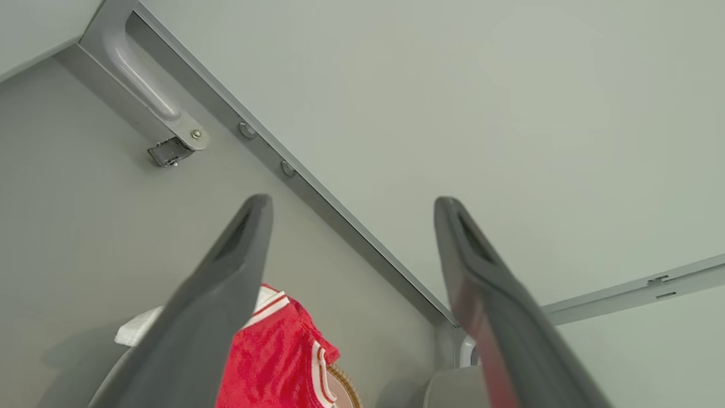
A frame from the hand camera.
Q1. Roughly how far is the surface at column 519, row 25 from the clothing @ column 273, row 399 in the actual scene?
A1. 0.538 m.

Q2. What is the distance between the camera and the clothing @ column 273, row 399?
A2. 0.440 m.

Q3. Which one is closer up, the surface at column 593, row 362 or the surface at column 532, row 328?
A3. The surface at column 532, row 328.

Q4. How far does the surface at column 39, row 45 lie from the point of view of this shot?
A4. 0.402 m.

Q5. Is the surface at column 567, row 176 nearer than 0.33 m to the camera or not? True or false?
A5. False.

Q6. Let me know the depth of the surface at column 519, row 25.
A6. 0.523 m.

